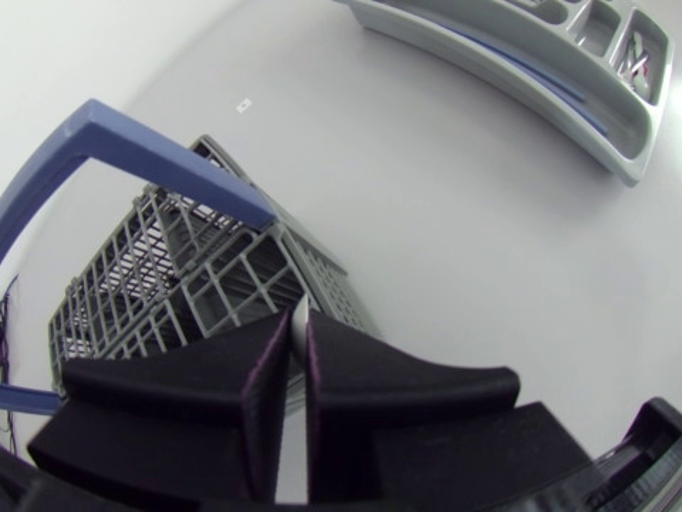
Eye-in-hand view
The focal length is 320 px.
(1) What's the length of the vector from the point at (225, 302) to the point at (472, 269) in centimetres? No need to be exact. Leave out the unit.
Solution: 17
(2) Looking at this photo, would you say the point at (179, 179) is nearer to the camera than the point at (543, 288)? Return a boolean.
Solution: True
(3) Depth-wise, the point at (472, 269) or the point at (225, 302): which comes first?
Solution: point at (225, 302)
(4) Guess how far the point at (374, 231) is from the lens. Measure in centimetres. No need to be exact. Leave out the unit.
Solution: 25
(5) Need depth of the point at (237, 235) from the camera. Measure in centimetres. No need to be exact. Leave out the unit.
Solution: 13
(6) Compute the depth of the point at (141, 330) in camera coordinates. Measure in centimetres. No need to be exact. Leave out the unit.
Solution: 13
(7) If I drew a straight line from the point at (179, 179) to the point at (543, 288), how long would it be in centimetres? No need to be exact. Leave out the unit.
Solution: 23
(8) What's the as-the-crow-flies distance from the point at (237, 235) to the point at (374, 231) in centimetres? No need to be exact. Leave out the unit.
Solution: 14
